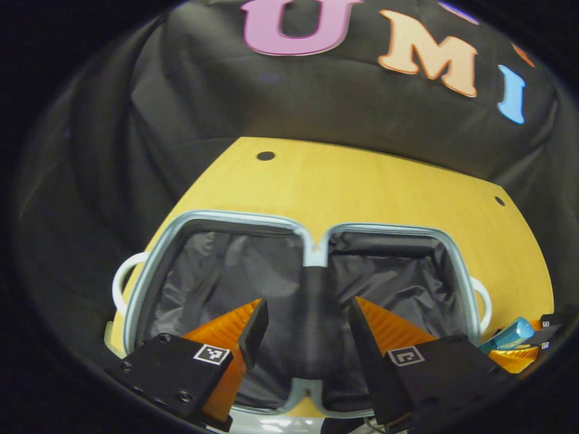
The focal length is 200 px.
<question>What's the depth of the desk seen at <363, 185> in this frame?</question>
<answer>~0.449 m.</answer>
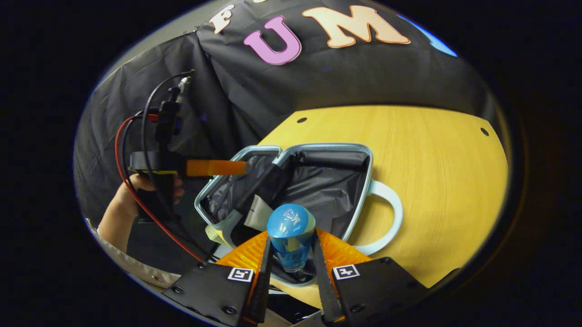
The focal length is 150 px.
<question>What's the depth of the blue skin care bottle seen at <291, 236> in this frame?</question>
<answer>~0.099 m.</answer>
